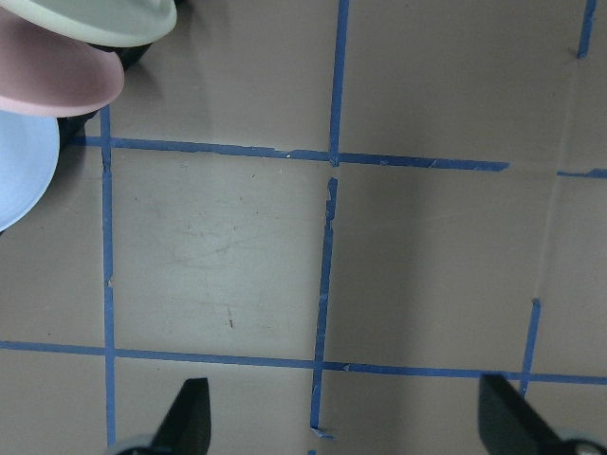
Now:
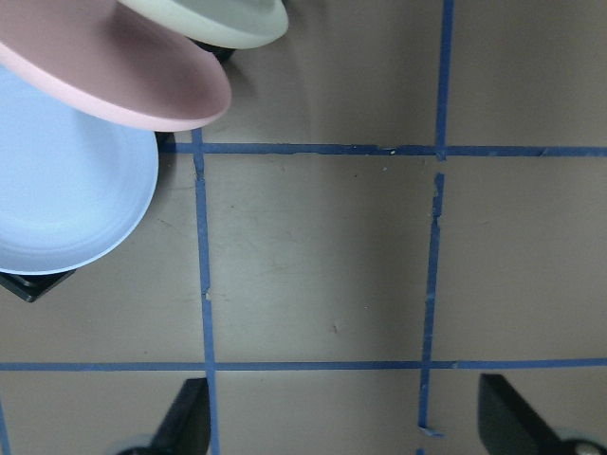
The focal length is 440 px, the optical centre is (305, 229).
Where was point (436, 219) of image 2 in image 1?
[329, 222]
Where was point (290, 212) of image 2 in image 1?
[191, 207]
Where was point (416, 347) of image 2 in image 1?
[310, 347]
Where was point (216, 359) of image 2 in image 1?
[116, 345]
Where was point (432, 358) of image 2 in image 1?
[324, 359]
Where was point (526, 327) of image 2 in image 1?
[417, 334]
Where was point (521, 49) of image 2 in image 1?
[408, 69]
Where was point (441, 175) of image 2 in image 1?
[334, 180]
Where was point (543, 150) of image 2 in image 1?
[432, 161]
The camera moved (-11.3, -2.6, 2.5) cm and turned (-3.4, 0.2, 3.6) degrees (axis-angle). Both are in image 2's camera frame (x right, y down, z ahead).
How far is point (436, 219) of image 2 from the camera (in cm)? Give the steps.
Same point in image 1: (329, 222)
Lens distortion: small
Corrected for the turn = (329, 222) rotated by (3.4, -0.2, -3.6) degrees = (326, 194)
Shift in x = 326 − 436 = -110 px
Pixels from centre = 326 − 305 = 21 px
Depth = (focal length × move right − pixels from centre × move ahead) / shift = (440 × (-11.3) − 21 × 2.5) / (-110) = (-4972 − 52.5) / (-110) = -5024.5 / (-110) = 45.7 cm
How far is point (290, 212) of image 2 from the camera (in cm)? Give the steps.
Same point in image 1: (191, 207)
Lens distortion: small
Corrected for the turn = (191, 207) rotated by (3.4, -0.2, -3.6) degrees = (187, 188)
Shift in x = 187 − 290 = -103 px
Pixels from centre = 187 − 305 = -118 px
Depth = (focal length × move right − pixels from centre × move ahead) / shift = (440 × (-11.3) − (-118) × 2.5) / (-103) = (-4972 − (-295)) / (-103) = -4677 / (-103) = 45.4 cm
